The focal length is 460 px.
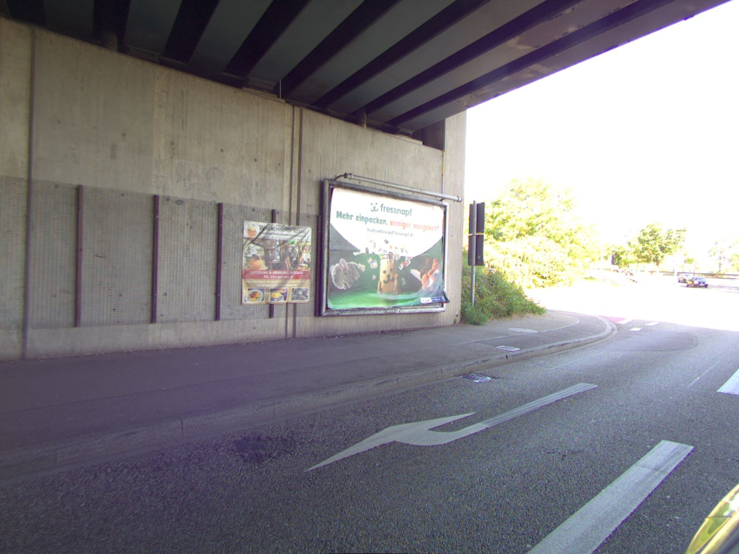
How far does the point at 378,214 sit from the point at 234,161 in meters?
3.46

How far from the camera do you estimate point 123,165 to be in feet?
23.2

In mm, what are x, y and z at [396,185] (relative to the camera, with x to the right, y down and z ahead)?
(596, -1922, 9943)

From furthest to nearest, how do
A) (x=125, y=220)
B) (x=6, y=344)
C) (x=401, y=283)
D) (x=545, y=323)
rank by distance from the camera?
(x=545, y=323) → (x=401, y=283) → (x=125, y=220) → (x=6, y=344)

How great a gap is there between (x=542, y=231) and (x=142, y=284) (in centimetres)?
5449

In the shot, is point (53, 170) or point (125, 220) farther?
point (125, 220)

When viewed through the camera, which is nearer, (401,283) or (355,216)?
(355,216)

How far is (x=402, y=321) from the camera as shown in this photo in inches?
435

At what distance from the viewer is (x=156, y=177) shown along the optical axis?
24.3ft

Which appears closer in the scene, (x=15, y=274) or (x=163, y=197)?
(x=15, y=274)

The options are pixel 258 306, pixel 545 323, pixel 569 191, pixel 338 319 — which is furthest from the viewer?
pixel 569 191

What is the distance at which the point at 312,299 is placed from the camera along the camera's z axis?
30.8 ft

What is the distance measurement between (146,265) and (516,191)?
64962 mm

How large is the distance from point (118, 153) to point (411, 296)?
6689mm

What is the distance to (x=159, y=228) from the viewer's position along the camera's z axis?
7442mm

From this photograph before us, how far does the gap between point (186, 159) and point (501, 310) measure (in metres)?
10.4

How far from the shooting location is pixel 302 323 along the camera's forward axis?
9.23 m

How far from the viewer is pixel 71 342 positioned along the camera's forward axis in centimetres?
669

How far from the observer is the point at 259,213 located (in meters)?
8.57

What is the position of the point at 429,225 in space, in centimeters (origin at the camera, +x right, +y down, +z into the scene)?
(151, -123, 1144)

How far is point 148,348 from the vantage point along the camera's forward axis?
7333 mm

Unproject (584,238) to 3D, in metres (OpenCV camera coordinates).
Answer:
(25.21, -4.33, 53.72)

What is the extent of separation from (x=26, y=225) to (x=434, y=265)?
27.2 ft
